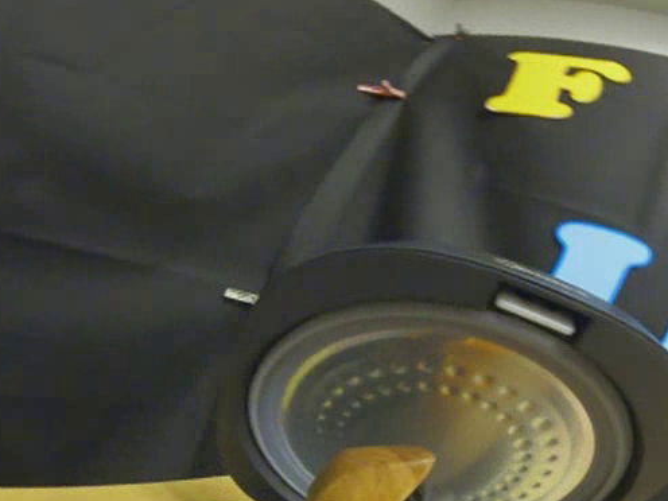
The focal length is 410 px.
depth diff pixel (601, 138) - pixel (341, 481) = 18.8 inches
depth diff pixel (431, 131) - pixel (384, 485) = 25.6 inches
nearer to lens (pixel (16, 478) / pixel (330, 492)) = pixel (330, 492)
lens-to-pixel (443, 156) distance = 28.7 inches
